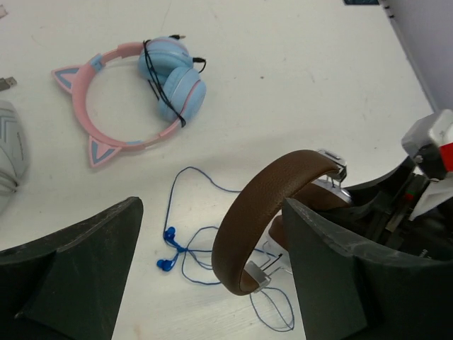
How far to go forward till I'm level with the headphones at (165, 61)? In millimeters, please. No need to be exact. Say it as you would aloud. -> three hundred seventeen millimetres
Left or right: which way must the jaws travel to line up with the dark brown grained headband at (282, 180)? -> right
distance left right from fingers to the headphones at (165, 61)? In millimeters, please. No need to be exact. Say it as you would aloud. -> left: eighty-one millimetres
